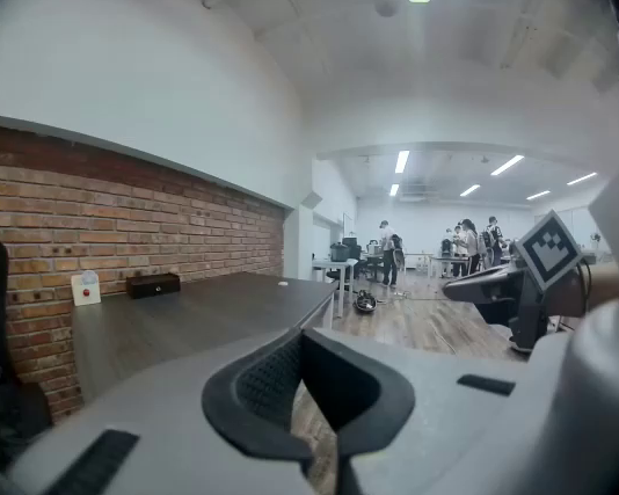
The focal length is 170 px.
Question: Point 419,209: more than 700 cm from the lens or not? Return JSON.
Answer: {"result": false}

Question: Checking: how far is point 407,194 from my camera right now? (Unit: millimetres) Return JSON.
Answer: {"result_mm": 5121}

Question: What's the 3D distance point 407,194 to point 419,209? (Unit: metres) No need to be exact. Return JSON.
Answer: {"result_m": 0.61}

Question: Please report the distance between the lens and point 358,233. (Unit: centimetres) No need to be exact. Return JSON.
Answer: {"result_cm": 556}

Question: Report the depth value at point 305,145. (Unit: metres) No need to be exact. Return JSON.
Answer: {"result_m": 2.01}

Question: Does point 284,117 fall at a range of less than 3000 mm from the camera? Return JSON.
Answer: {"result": true}

